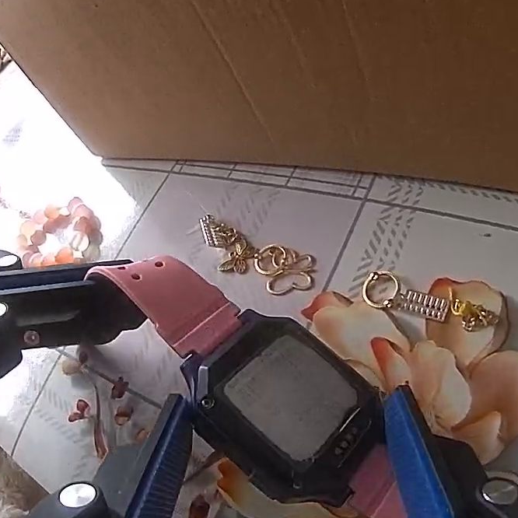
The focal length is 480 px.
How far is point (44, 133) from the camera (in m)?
0.293
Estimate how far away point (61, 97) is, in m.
0.201
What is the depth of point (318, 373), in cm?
12.3
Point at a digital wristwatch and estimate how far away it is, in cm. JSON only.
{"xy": [288, 407], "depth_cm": 11.6}
